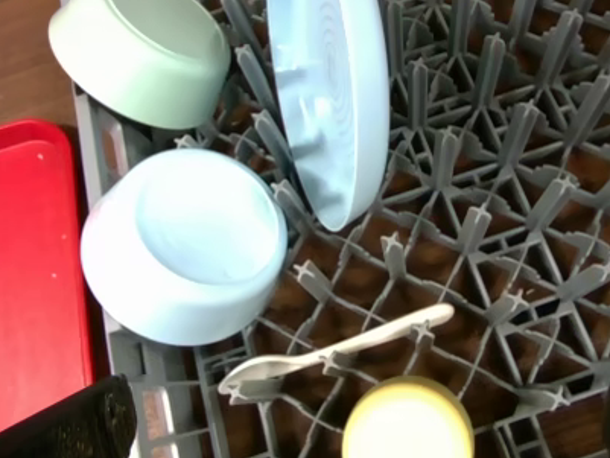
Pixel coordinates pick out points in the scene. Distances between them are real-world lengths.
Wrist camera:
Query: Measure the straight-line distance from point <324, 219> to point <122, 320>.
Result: 130 mm
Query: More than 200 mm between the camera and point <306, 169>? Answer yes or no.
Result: yes
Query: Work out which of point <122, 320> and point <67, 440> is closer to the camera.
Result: point <67, 440>
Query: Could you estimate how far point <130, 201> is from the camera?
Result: 270 mm
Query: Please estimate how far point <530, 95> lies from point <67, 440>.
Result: 385 mm
